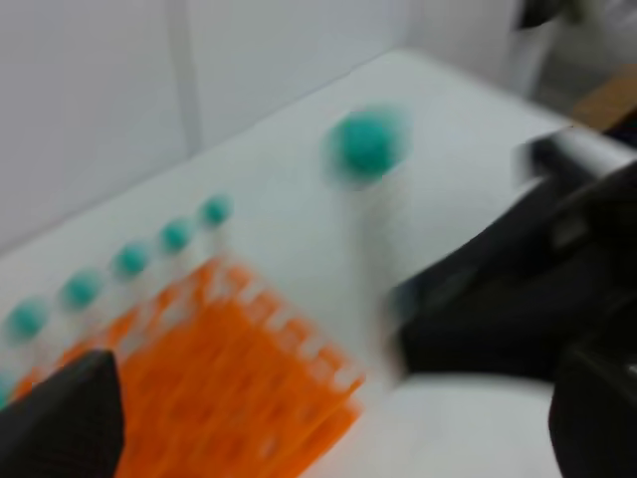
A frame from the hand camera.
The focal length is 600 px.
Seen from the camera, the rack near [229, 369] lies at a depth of 44 cm.
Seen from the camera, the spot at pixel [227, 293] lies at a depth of 50 cm.
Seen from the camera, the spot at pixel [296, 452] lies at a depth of 41 cm.
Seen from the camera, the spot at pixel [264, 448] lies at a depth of 40 cm.
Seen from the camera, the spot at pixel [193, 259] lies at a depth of 62 cm.
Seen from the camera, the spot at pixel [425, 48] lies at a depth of 100 cm.
